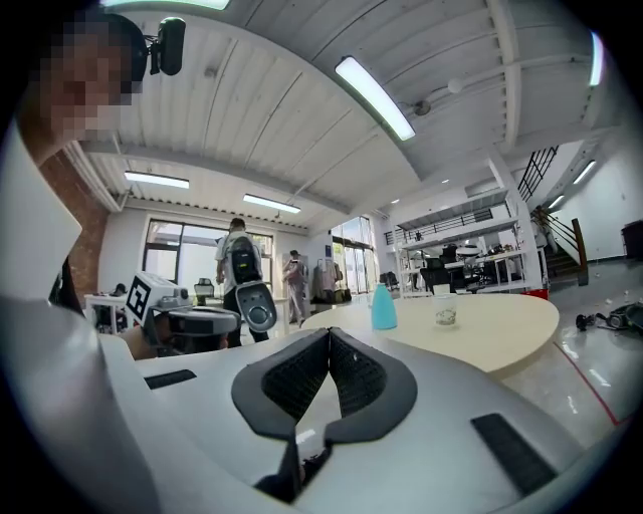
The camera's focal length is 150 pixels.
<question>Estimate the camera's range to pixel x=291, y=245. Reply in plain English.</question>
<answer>Roughly 5.00 m from the viewpoint.</answer>
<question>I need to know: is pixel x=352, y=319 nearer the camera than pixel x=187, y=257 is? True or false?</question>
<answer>true</answer>
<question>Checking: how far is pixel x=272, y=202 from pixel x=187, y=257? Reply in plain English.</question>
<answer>About 2.82 m, straight-line.</answer>
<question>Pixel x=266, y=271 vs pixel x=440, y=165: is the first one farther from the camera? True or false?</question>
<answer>true</answer>
